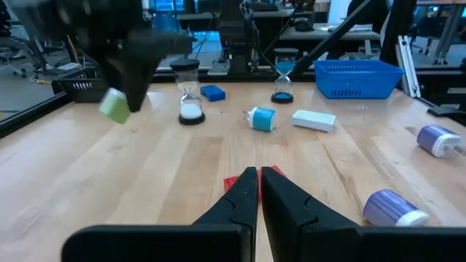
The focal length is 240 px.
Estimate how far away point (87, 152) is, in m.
0.32
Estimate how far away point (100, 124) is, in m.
0.40
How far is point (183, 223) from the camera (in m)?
0.21
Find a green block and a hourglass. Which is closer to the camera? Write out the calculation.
Green block: pixel (113, 108), depth ≈ 28.7 cm
Hourglass: pixel (285, 54), depth ≈ 43.1 cm
Compare the depths: 28.7 < 43.1
Closer: green block
